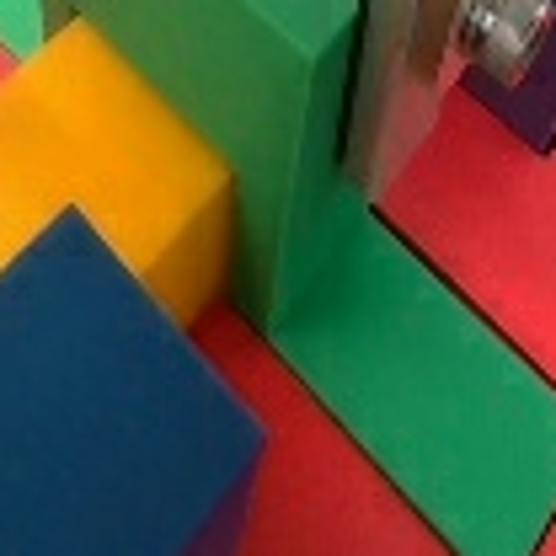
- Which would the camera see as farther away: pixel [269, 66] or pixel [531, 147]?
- Pixel [531, 147].
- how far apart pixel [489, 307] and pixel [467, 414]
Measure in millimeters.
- 20 millimetres.
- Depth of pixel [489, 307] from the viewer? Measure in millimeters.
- 164 millimetres.
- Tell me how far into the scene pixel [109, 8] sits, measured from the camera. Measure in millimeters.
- 134 millimetres.
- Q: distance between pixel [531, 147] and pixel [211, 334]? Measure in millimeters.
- 77 millimetres.
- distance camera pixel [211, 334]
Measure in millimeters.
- 152 millimetres.
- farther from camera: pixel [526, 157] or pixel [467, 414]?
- Pixel [526, 157].
